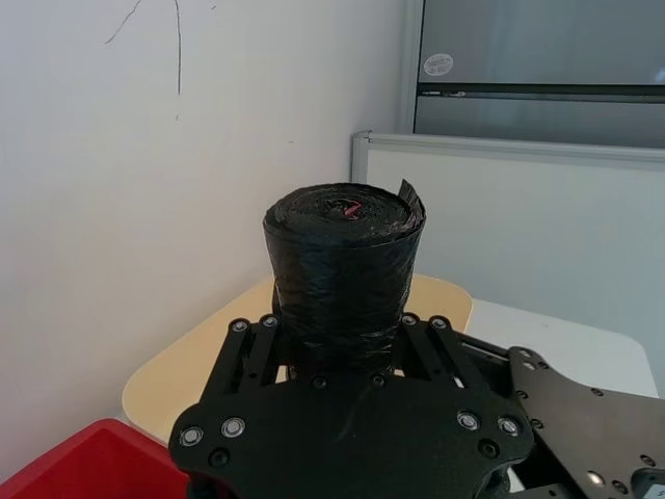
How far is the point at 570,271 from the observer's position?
71.0cm

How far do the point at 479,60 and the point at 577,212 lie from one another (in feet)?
1.430

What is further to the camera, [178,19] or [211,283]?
[211,283]

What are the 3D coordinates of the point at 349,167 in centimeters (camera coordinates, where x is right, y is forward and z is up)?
(3.0, 79.2, 14.5)

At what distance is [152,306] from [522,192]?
59.9cm

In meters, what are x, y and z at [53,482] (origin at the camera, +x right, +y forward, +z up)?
(-0.193, 0.279, -0.165)

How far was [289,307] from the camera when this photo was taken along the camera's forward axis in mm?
138

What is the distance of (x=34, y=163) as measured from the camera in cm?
30.0

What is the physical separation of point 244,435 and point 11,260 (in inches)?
11.62

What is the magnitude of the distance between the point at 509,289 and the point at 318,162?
42.5cm

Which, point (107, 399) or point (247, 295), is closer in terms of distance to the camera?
point (107, 399)

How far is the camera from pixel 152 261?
0.423 m

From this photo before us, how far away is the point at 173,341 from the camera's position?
1.555 feet

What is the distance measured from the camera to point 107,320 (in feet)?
1.270

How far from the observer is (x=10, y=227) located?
11.61 inches

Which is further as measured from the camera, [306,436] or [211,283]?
[211,283]

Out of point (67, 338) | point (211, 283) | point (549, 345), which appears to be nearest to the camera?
point (67, 338)

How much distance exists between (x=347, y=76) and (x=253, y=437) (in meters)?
0.683

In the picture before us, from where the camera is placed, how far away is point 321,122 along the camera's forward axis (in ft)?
2.156

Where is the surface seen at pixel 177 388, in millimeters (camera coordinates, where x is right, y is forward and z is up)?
(-155, 401, -143)

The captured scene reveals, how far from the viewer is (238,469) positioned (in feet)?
0.309

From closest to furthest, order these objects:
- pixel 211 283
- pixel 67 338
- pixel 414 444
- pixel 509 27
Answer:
1. pixel 414 444
2. pixel 67 338
3. pixel 211 283
4. pixel 509 27

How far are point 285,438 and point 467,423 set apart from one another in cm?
4.7
